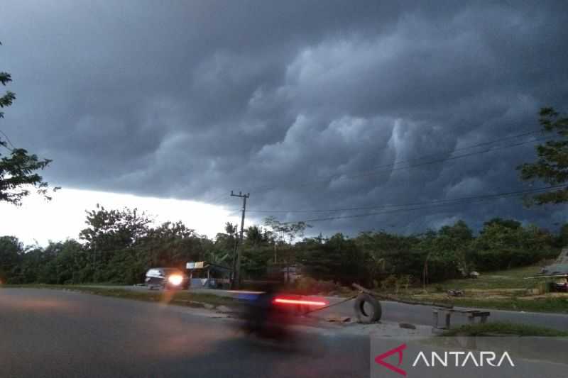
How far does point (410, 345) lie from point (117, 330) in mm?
7601

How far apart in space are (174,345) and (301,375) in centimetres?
386

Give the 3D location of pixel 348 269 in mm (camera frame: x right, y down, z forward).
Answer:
(6590, 8302, 47688)

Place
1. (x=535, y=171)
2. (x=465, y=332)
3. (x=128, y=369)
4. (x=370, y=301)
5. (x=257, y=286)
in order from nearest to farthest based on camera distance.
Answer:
(x=128, y=369), (x=465, y=332), (x=257, y=286), (x=370, y=301), (x=535, y=171)

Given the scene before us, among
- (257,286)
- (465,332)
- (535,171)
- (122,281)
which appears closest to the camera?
(465,332)

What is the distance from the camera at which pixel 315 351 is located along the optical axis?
1004cm

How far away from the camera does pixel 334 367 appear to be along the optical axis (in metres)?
8.25

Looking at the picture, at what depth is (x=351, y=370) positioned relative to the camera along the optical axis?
8062mm

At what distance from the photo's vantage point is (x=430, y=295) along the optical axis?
1451 inches

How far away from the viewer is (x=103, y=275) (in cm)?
6569

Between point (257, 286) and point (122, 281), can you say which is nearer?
point (257, 286)

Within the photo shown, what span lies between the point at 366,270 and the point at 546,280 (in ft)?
54.3

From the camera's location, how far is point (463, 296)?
116ft

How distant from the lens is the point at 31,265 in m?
74.8

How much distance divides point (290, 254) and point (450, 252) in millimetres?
21049

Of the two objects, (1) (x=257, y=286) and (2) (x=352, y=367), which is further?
(1) (x=257, y=286)

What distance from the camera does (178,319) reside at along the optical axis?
1598cm

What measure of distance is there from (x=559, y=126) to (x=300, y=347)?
20.0 meters

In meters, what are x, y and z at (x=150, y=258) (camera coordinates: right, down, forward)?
(-17.04, 8.90, 59.50)

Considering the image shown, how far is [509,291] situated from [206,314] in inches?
1122

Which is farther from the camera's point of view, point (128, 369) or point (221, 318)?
point (221, 318)

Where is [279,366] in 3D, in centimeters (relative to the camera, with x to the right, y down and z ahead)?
(-8, 316, 828)

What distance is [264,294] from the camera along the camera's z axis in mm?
11586
